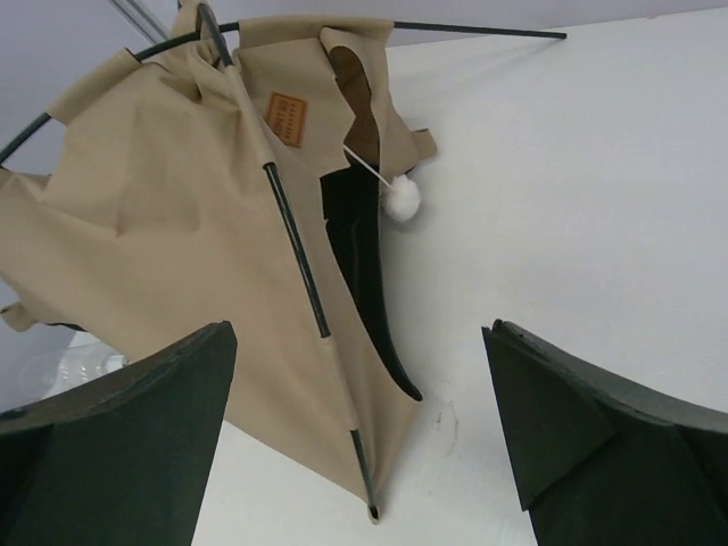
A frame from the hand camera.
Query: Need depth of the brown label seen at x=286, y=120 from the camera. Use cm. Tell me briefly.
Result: Somewhere near 34.3 cm.
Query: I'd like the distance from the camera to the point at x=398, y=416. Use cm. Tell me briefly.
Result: 36.1 cm, roughly.
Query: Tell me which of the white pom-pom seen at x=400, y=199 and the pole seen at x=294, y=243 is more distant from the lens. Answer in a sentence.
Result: I'd go with the white pom-pom.
